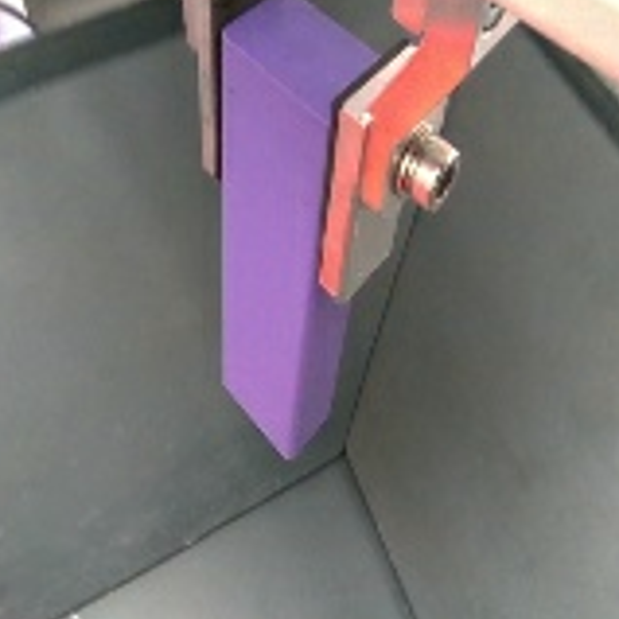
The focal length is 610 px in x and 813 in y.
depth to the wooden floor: not in the image
